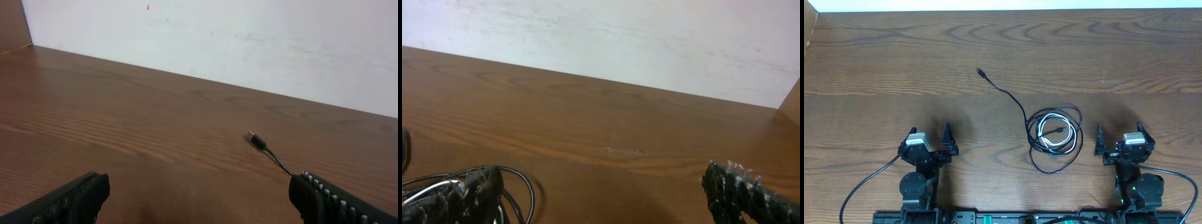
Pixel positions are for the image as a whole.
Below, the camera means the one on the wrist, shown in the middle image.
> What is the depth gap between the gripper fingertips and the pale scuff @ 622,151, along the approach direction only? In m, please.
The pale scuff @ 622,151: 0.224 metres.
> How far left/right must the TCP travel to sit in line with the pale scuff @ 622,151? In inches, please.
My estimate is 1.6 inches right.
